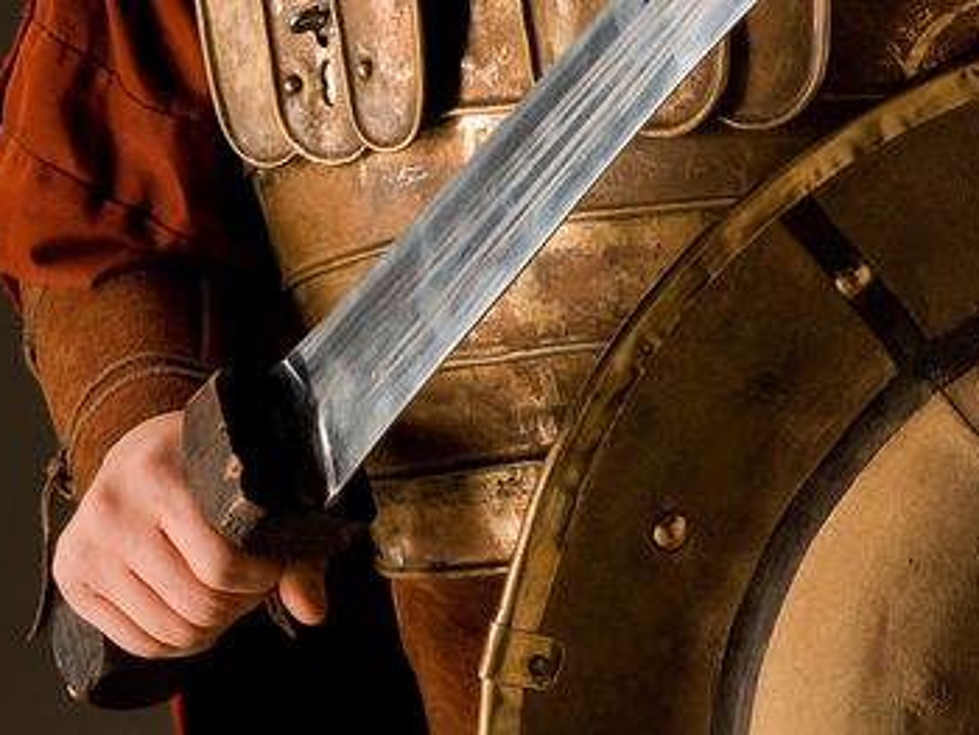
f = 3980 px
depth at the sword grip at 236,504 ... 1.67 m.
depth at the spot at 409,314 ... 1.63 m.
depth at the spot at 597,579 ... 1.61 m.
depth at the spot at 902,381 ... 1.59 m.
